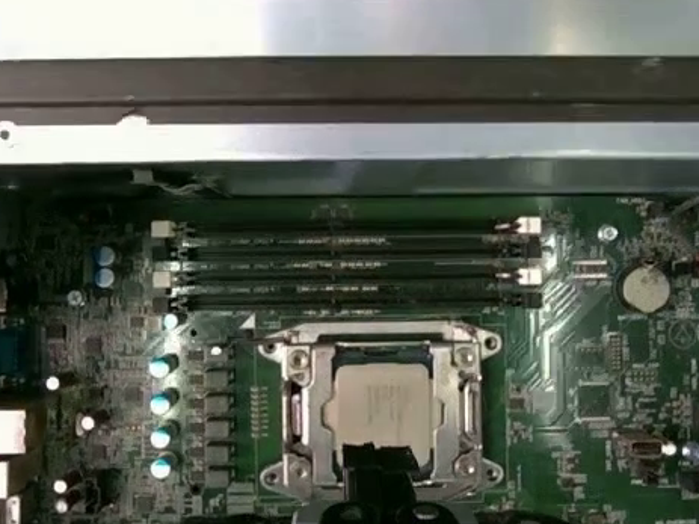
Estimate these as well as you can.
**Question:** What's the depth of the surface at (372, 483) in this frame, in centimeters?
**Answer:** Approximately 13.6 cm.

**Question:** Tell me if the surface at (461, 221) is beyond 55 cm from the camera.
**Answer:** Nope.

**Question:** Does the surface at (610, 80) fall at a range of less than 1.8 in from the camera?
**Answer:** Nope.

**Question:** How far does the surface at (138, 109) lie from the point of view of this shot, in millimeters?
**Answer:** Approximately 105 mm.

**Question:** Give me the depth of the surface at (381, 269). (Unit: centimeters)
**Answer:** Approximately 25.4 cm.

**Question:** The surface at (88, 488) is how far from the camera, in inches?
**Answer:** Approximately 9.6 in.

